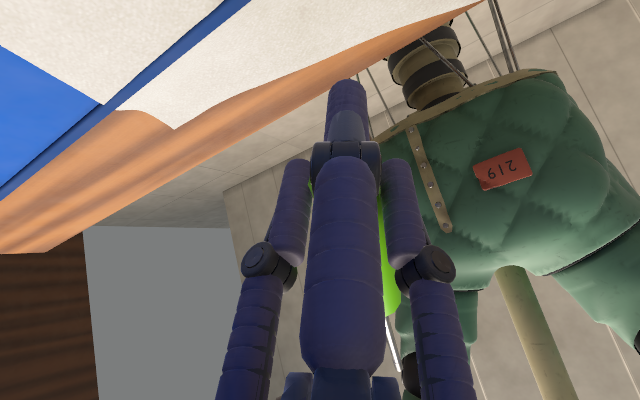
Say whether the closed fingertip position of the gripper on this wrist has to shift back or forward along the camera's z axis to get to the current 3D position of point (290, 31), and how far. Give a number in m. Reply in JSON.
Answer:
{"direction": "forward", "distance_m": 0.095}

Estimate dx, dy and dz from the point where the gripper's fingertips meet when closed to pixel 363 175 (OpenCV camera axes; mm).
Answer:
(-1, 8, -60)

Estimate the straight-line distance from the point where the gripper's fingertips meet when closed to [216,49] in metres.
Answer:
0.14

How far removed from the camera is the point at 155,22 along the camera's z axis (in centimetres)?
17.6

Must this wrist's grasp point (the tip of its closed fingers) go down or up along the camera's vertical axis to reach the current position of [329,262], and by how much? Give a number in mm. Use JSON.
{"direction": "down", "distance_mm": 24}

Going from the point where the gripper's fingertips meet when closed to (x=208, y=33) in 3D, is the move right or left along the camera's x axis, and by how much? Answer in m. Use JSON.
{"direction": "left", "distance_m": 0.073}

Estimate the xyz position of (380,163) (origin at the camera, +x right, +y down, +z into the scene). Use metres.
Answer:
(0.014, -0.008, 0.077)

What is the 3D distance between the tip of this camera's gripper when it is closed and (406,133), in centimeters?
44.5

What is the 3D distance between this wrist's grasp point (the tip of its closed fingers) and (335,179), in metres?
0.06

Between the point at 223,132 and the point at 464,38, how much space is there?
5.307 ft

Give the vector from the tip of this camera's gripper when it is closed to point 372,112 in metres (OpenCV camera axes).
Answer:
(0.308, -0.518, 1.922)

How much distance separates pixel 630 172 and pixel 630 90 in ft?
1.22

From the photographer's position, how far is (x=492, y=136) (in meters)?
0.48

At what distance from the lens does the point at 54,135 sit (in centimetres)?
24.4

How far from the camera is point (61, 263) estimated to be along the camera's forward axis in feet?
3.71

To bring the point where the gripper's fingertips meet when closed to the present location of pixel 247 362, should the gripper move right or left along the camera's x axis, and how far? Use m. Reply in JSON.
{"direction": "left", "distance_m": 0.030}

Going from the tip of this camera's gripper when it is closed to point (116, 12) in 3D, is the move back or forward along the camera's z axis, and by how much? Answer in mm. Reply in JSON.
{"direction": "forward", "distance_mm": 34}

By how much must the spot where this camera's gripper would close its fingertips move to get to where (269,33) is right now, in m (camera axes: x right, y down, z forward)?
(-0.044, -0.097, 0.091)

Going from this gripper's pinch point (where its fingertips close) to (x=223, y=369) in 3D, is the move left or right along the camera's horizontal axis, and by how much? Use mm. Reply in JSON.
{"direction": "left", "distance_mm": 37}

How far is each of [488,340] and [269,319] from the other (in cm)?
193.2
